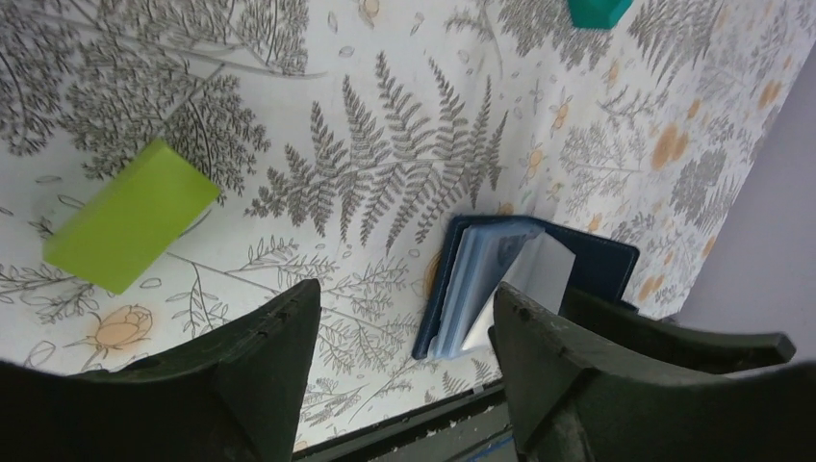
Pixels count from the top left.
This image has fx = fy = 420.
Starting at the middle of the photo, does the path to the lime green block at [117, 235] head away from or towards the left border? towards
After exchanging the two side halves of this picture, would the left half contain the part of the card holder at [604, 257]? yes
